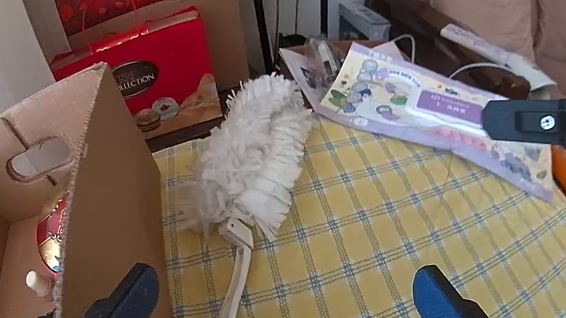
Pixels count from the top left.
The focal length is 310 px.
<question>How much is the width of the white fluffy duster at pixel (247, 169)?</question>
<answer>0.089 m</answer>
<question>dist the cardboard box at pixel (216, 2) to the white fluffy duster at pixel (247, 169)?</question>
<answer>0.493 m</answer>
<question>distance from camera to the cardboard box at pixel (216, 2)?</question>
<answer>0.560 m</answer>
